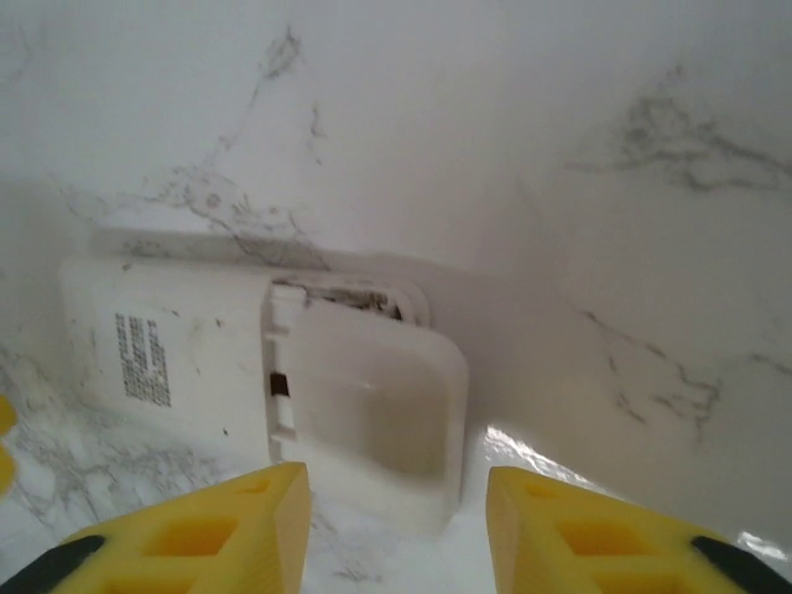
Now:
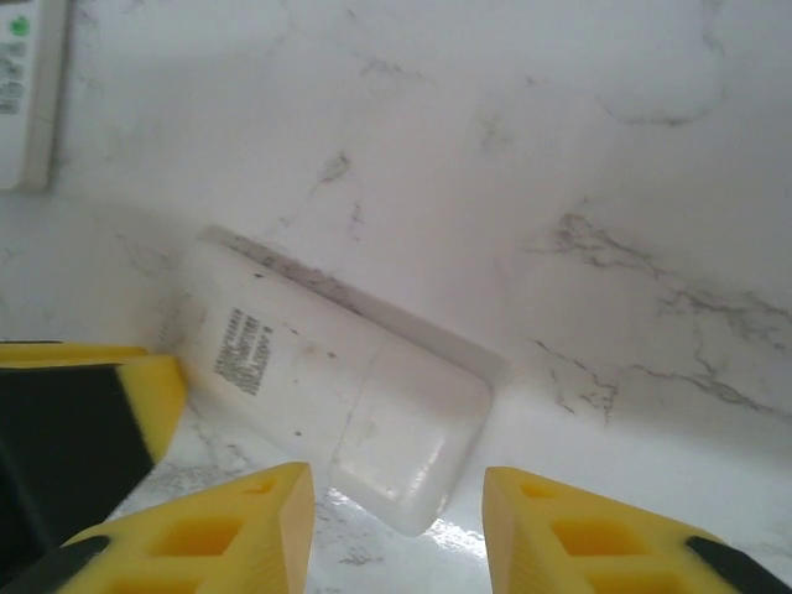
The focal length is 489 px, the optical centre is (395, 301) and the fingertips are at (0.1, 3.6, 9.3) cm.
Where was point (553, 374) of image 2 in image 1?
[612, 363]
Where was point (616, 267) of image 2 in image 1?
[732, 190]
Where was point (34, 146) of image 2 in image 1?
out of view
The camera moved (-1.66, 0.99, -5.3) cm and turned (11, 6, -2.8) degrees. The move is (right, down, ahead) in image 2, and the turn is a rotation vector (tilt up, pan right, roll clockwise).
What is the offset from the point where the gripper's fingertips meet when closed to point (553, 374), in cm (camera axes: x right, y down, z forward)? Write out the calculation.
Match in image 1: (612, 363)
Lens distortion: small
Without the rotation = (612, 363) rotated by (-11, -6, 2.8) degrees = (556, 467)
Parallax in y = 467 - 374 = 93 px
Pixels from centre = 467 - 301 = 166 px
Depth = (focal length * move down - pixels from centre * move ahead) / parallax = (489 * 0.99 - 166 * (-5.3)) / 93 = (484.11 - (-879.8)) / 93 = 1363.91 / 93 = 14.7 cm
Right of the camera = (x - centre x) * depth / focal length = (553 - 395) * 14.7 / 489 = 4.7 cm
Down from the camera = (y - centre y) * depth / focal length = (374 - 301) * 14.7 / 489 = 2.2 cm
Offset = (right, down, depth) - fingertips = (4.7, 2.2, 14.7) - (0.1, 3.6, 9.3) = (4.6, -1.4, 5.4) cm
Between the fingers? no
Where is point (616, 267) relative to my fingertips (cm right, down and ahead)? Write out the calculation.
Match in image 1: (732, 190)
Lens distortion: small
Without the rotation = (732, 190) rotated by (-11, -6, 2.8) degrees = (658, 304)
Parallax in x = 658 - 616 = 42 px
Pixels from centre = 658 - 395 = 263 px
Depth = (focal length * move right - pixels from centre * move ahead) / parallax = (489 * (-1.66) - 263 * (-5.3)) / 42 = (-811.74 - (-1393.9)) / 42 = 582.16 / 42 = 13.9 cm
Right of the camera = (x - centre x) * depth / focal length = (616 - 395) * 13.9 / 489 = 6.3 cm
Down from the camera = (y - centre y) * depth / focal length = (267 - 301) * 13.9 / 489 = -1.0 cm
Offset = (right, down, depth) - fingertips = (6.3, -1.0, 13.9) - (0.1, 3.6, 9.3) = (6.2, -4.6, 4.6) cm
Between the fingers? no
